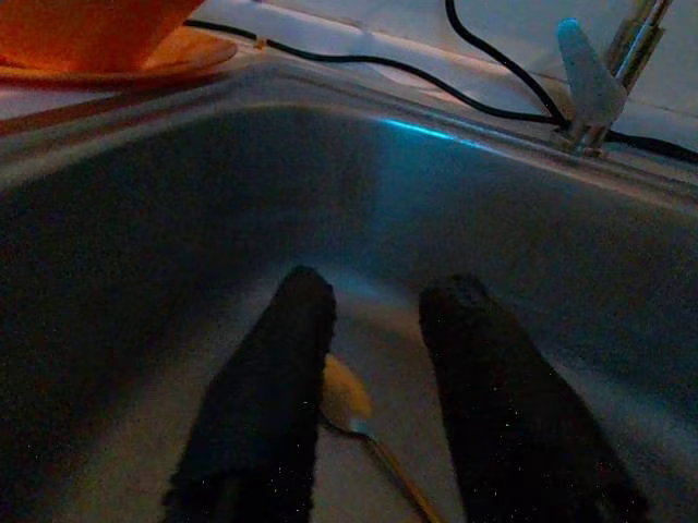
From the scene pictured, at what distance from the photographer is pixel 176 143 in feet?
0.78

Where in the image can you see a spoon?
(346, 401)

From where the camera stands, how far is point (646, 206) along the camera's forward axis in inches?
11.47

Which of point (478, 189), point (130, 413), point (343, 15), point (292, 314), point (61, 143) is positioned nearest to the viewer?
point (292, 314)

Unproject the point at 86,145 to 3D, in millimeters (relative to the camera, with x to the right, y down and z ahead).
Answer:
(-115, -48, 191)

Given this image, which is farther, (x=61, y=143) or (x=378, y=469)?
(x=378, y=469)

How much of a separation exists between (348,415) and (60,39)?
0.908ft

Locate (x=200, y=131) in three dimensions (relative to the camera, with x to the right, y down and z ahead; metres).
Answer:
(-0.087, -0.072, 0.253)

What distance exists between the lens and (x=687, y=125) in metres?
0.34

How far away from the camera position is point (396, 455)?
0.29 m

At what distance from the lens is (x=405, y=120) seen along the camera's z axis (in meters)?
0.32

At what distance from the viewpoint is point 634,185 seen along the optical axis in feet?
0.98

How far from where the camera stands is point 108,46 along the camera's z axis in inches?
8.81

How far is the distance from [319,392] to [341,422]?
0.24 m

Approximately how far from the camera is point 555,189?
0.31 meters

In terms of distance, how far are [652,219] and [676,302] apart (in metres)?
0.06

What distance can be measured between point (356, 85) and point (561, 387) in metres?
0.33

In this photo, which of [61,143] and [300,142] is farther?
[300,142]
